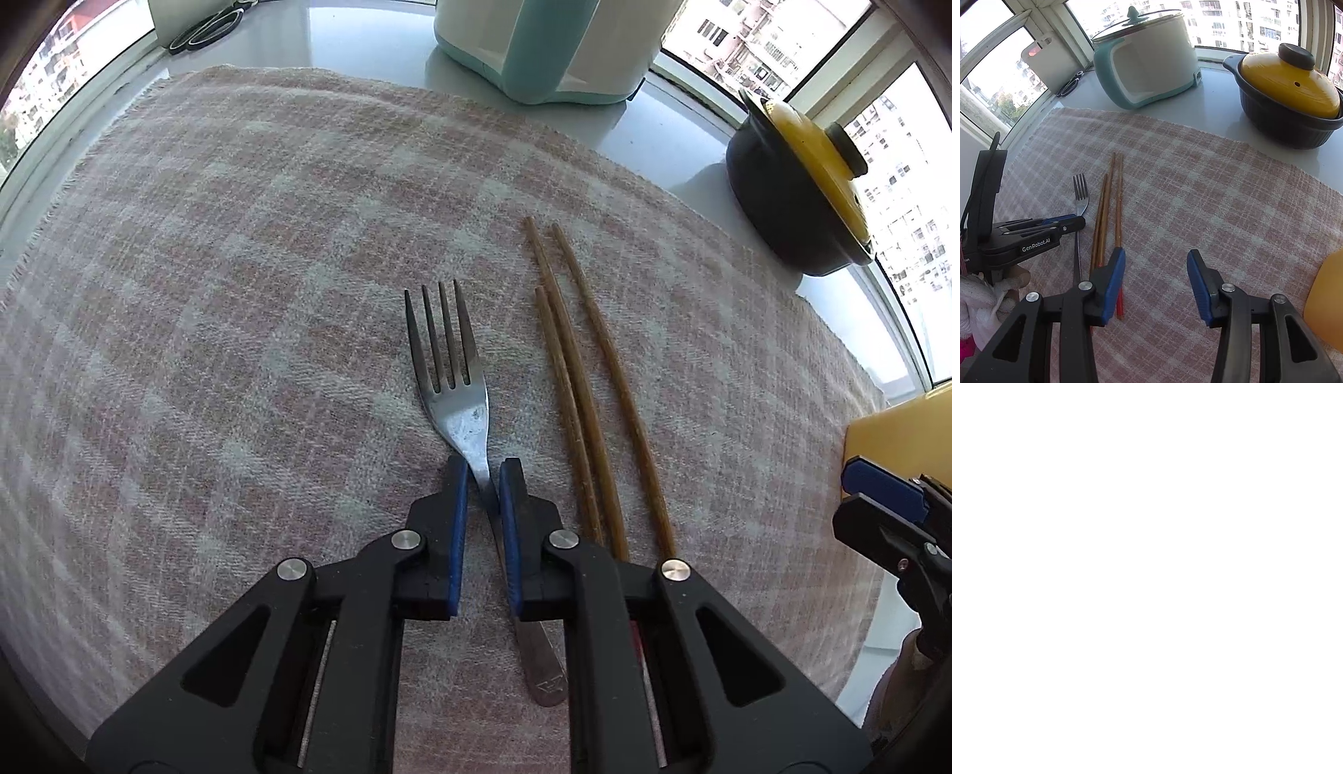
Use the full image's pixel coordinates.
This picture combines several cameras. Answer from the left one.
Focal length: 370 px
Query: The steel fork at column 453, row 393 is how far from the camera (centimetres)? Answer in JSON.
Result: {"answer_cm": 13.2}
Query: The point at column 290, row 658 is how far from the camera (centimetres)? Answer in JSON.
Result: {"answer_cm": 4.5}
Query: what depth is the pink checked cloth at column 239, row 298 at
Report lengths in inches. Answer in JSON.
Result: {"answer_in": 4.9}
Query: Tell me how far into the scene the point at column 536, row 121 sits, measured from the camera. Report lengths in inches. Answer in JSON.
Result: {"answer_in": 7.1}
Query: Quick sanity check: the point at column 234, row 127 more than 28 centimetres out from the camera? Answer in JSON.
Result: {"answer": false}
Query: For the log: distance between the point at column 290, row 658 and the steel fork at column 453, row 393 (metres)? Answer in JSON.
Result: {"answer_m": 0.101}
